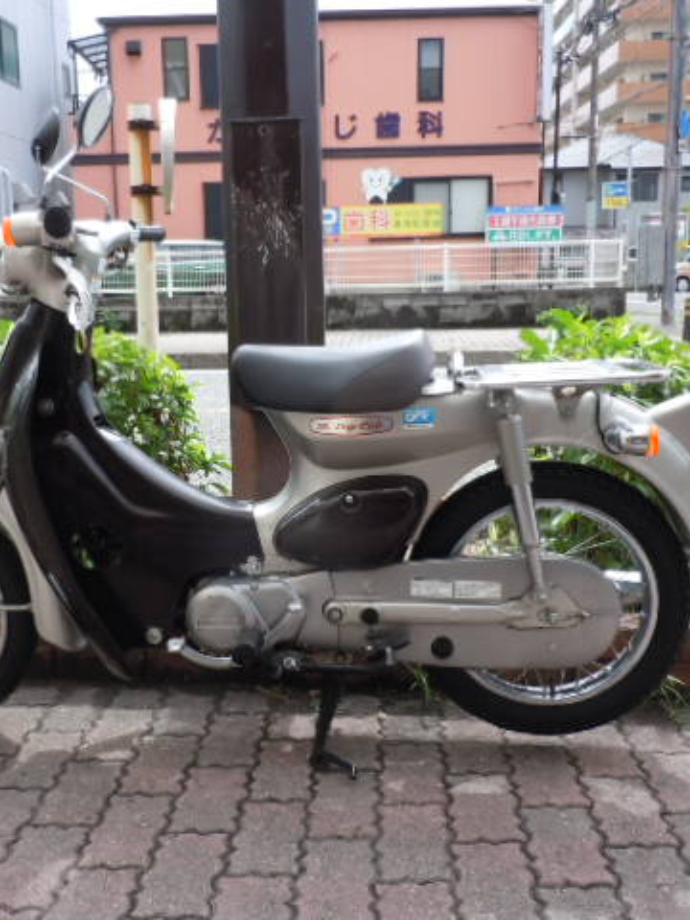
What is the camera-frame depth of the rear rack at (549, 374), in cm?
167.0
